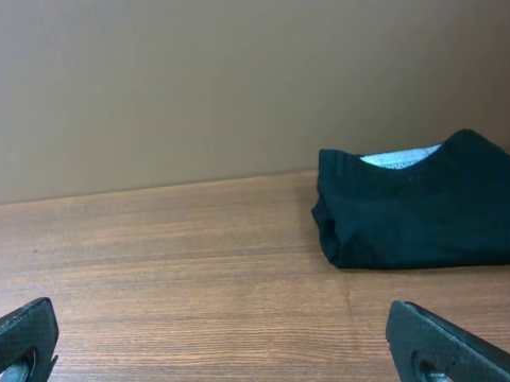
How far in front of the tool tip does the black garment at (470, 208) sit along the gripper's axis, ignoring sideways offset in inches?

10.8 inches

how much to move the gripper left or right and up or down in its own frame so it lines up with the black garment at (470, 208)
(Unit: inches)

right by 10.7 inches; down by 4.3 inches

